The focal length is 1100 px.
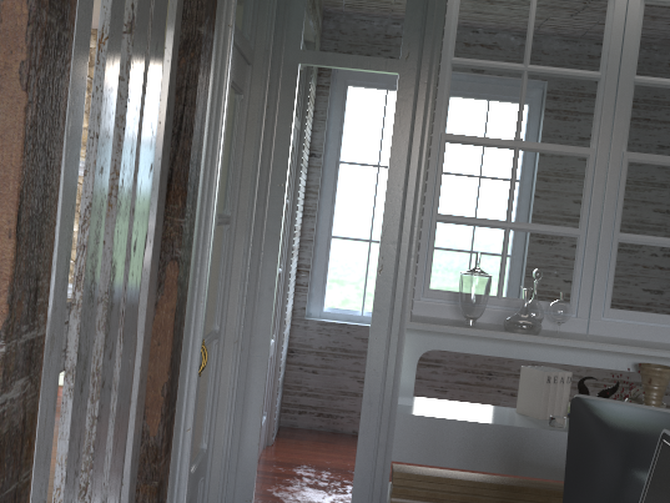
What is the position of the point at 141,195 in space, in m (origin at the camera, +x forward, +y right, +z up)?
(2.27, -0.40, 0.12)

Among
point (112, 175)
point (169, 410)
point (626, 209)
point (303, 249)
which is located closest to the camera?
point (112, 175)

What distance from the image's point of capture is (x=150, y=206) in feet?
8.06

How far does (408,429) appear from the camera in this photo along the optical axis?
4217mm

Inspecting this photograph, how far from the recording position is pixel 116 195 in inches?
80.4

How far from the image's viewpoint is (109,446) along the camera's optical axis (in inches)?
88.2

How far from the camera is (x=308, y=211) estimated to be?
26.1 ft

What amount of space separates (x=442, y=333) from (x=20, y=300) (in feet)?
10.3

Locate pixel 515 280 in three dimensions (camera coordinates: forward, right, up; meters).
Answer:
(4.54, 0.74, -0.12)

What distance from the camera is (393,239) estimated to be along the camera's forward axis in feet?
13.7

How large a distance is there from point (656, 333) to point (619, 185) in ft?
2.04

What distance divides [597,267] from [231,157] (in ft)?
5.26

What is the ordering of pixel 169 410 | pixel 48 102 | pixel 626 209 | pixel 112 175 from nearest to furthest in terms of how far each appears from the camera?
pixel 48 102, pixel 112 175, pixel 169 410, pixel 626 209

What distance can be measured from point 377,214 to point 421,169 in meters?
3.92

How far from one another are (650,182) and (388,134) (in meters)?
3.71

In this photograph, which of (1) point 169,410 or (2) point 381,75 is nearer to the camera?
(1) point 169,410

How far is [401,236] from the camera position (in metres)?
4.18

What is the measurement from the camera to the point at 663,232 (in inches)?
178

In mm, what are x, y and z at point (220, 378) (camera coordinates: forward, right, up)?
(4049, -423, -469)

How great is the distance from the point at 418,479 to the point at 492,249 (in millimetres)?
991

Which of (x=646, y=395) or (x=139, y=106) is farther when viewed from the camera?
(x=646, y=395)

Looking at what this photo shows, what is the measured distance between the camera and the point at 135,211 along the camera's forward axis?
2.23m

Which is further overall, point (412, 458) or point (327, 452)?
point (327, 452)
